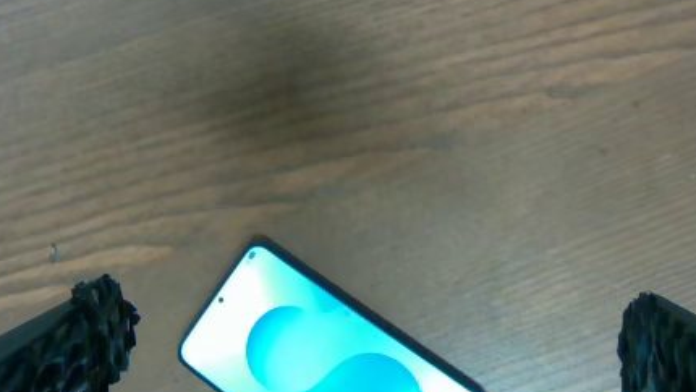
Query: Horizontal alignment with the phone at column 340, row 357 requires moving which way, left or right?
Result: left
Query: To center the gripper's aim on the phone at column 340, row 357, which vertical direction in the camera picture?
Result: down
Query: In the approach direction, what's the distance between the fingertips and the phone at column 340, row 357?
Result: around 125 millimeters
